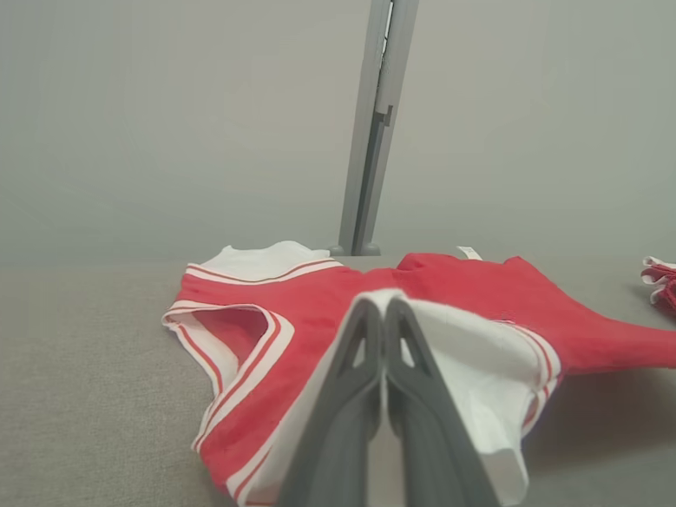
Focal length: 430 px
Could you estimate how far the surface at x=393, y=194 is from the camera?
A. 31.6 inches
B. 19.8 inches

A.

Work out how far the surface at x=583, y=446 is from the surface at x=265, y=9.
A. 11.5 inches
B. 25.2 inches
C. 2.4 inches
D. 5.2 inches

B.

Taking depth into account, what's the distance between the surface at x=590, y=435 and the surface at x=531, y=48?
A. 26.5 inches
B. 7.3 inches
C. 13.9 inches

A.

